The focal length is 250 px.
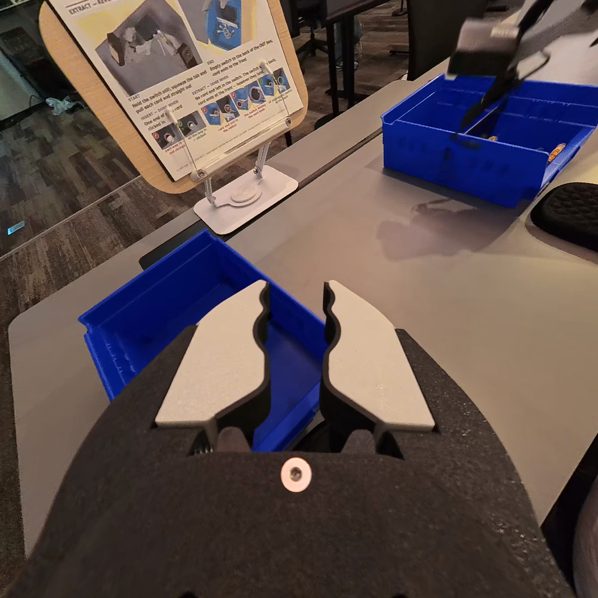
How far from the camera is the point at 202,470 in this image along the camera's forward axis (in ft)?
0.163

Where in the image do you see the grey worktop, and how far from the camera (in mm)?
[372,258], 432 mm

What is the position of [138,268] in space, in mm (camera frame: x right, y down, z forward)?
(-339, -65, 530)

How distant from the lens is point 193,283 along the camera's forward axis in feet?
1.385

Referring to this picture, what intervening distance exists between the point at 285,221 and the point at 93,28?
357 mm

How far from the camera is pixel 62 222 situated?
2.224 meters

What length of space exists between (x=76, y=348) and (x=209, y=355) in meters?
0.516

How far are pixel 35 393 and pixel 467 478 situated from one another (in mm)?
594

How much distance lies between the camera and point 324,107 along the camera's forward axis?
2421 millimetres

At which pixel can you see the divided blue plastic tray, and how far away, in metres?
[453,155], 0.434 metres

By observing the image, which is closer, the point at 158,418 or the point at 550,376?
the point at 158,418

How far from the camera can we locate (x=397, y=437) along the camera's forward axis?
2.38 inches

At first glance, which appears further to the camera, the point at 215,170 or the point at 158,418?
the point at 215,170

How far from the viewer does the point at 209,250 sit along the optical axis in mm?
408

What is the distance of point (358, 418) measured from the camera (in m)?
0.066

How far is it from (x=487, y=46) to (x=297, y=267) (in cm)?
33.6

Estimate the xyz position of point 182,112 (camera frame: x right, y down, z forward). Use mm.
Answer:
(-180, -287, 386)

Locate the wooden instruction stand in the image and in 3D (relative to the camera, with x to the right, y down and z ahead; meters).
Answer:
[246, 200], at (-0.121, -0.226, 0.576)

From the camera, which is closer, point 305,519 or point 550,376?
point 305,519

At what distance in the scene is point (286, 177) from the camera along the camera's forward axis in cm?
60.8
